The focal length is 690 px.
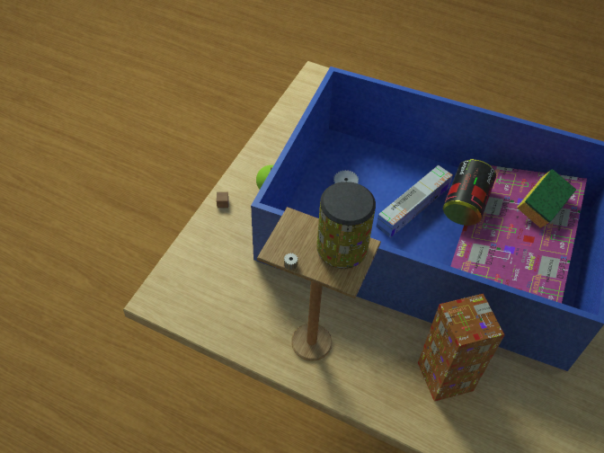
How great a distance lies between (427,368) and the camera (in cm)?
117.5

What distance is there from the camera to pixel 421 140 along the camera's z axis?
147.8 centimetres

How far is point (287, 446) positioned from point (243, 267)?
2.840 ft

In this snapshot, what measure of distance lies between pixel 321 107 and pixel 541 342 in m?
0.621

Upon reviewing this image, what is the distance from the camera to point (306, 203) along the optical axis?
142.6cm

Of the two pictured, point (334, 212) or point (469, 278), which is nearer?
point (334, 212)

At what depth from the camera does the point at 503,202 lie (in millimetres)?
1363

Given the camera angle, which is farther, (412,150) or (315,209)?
(412,150)

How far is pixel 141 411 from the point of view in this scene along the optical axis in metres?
2.038

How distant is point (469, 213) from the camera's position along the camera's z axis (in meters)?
1.299

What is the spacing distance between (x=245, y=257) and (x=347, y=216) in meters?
0.479

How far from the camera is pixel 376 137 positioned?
1520 millimetres

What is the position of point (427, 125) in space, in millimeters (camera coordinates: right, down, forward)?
(259, -209, 1439)

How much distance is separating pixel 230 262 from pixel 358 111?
0.433m

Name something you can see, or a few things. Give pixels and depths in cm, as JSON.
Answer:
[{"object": "sponge", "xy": [546, 199], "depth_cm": 128.4}, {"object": "box", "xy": [459, 346], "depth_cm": 101.7}, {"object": "can", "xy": [469, 192], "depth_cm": 129.5}]

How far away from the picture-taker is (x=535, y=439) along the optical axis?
1146mm

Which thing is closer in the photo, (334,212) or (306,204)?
(334,212)

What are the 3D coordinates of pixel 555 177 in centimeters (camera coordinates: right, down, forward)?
(47.0, -9.1, 130.1)
